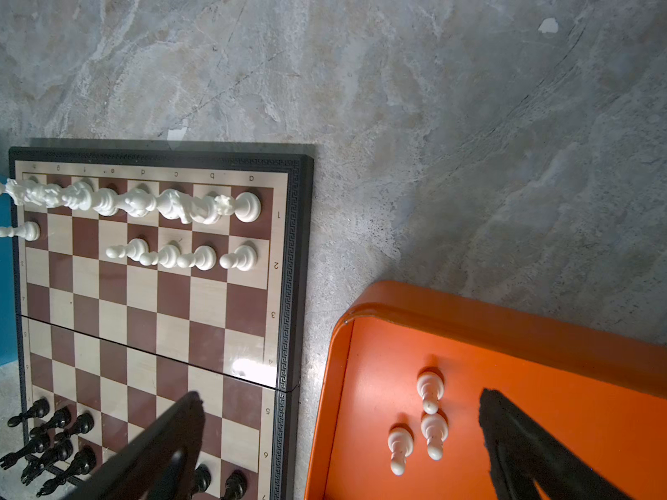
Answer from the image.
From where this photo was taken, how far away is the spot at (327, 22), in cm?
17.4

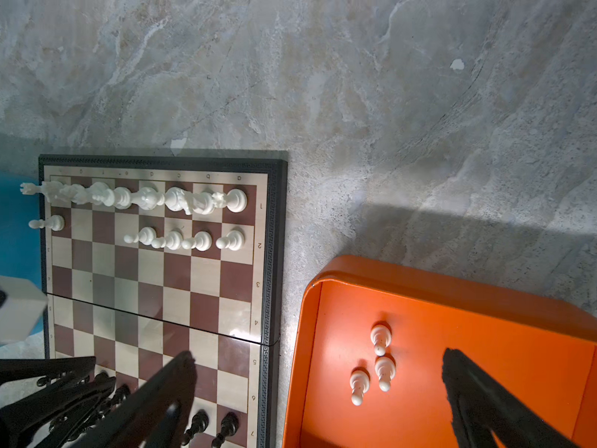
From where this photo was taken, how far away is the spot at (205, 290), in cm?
23.4

